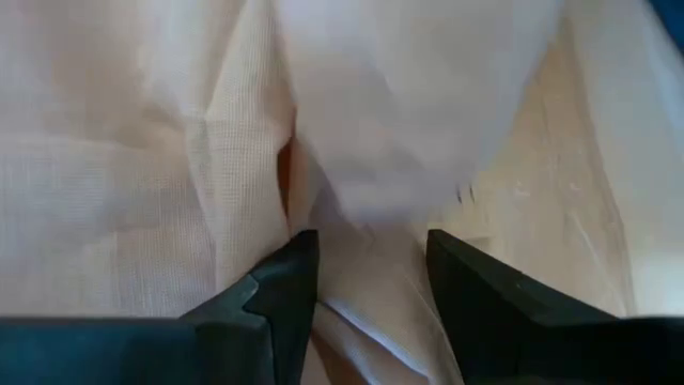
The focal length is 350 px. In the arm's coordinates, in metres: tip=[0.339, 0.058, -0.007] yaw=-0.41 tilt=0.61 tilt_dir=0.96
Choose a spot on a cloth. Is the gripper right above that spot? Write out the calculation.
Cloth: pixel (368, 231)
Where the gripper would land: (370, 254)
Gap right in the image: about -0.001 m
Gap up in the image: about 0.008 m
Image right, in the arm's axes = (cos(yaw), sin(yaw)) = (cos(-0.41), sin(-0.41)) = (0.917, -0.399)
Image up, in the arm's axes = (-sin(yaw), cos(yaw)) = (0.399, 0.917)
Move = gap right * image right + gap up * image up = -0.001 * (0.917, -0.399) + 0.008 * (0.399, 0.917) = (0.002, 0.008) m
New position = tip + move = (0.339, 0.058) + (0.002, 0.008) = (0.341, 0.066) m
Distance to move = sqrt(0.002^2 + 0.008^2) = 0.008 m
Lined up (within 0.02 m)? 0.008 < 0.02, so yes
